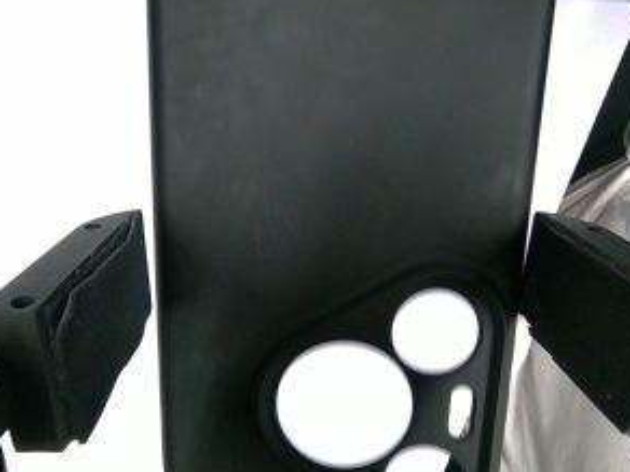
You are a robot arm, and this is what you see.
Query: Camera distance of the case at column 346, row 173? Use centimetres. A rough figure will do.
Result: 8 cm
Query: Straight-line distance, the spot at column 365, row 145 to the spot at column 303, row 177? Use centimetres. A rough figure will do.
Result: 1 cm
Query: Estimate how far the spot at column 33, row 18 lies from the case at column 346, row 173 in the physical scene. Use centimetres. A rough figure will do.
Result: 17 cm
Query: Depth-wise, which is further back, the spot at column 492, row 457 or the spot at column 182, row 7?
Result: the spot at column 492, row 457
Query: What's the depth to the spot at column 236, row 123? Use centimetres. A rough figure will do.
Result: 7 cm
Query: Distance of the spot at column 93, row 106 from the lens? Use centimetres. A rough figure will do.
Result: 18 cm
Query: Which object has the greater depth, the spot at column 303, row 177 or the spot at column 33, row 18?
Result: the spot at column 33, row 18
